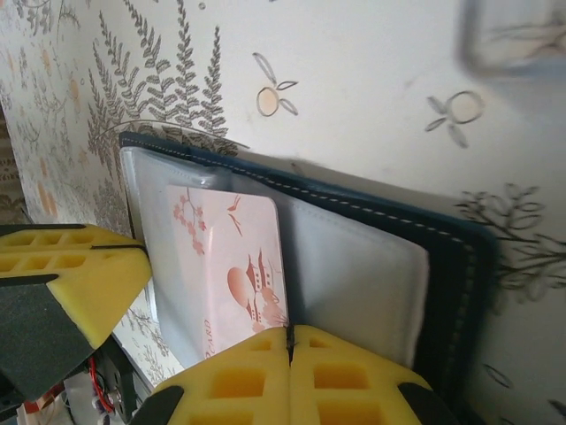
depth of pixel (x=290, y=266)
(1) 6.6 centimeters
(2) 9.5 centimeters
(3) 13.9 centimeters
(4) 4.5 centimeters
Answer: 2
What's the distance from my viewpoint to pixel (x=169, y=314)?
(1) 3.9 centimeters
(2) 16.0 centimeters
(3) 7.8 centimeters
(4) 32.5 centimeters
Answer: 2
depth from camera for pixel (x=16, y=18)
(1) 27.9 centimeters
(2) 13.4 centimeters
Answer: 1
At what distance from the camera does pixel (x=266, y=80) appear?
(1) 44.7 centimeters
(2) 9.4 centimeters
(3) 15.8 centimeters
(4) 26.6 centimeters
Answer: 2
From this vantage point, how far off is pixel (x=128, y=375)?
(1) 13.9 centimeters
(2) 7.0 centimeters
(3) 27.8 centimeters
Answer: 3
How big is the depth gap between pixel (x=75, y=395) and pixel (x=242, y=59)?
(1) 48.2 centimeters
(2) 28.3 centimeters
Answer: 1
